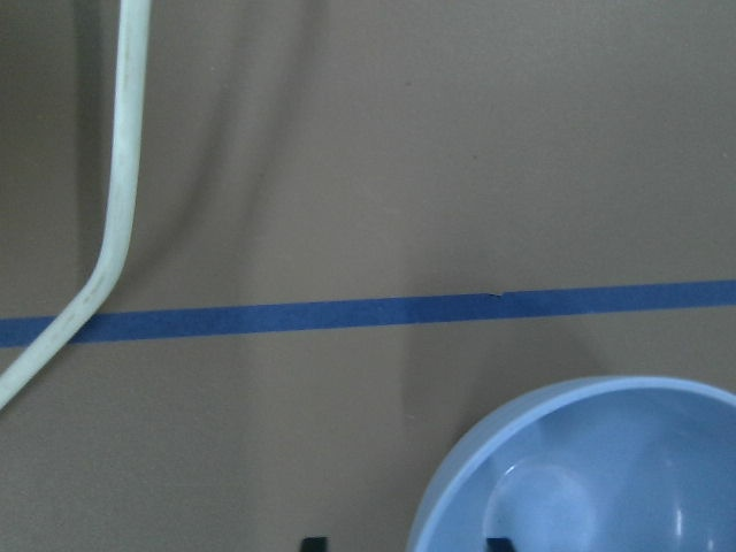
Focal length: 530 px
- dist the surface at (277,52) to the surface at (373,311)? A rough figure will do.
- 0.10 m
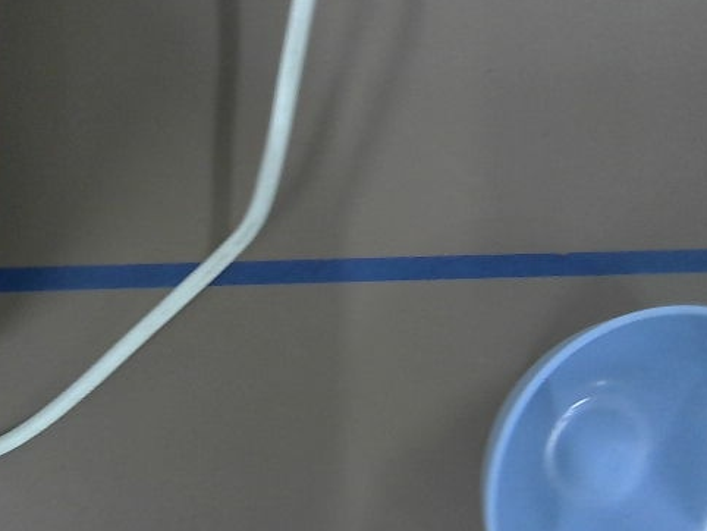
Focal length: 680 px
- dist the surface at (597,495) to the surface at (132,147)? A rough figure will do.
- 0.24 m
